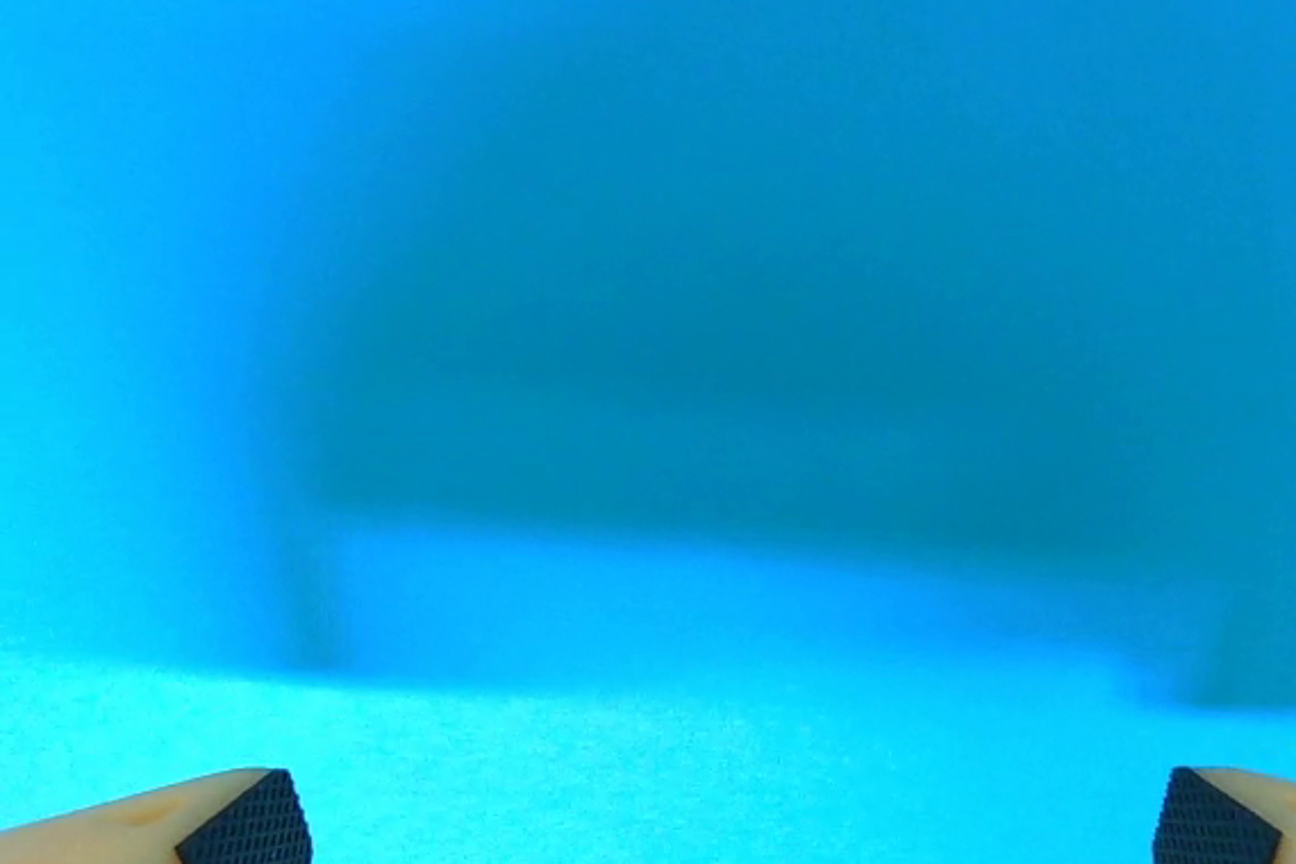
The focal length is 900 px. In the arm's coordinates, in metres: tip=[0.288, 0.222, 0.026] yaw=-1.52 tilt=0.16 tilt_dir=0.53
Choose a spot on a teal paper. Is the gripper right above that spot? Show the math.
Teal paper: pixel (728, 371)
Where the gripper would land: (742, 716)
Gap right in the image ~ -0.002 m
Gap up in the image ~ 0.043 m
Image right, in the arm's axes = (cos(yaw), sin(yaw)) = (cos(-1.52), sin(-1.52)) = (0.051, -0.999)
Image up, in the arm's axes = (-sin(yaw), cos(yaw)) = (0.999, 0.051)
Move = gap right * image right + gap up * image up = -0.002 * (0.051, -0.999) + 0.043 * (0.999, 0.051) = (0.043, 0.004) m
New position = tip + move = (0.288, 0.222) + (0.043, 0.004) = (0.331, 0.226) m
Distance to move = sqrt(0.043**2 + 0.004**2) = 0.043 m
Lined up (within 0.02 m)? 0.043 >= 0.02, so no
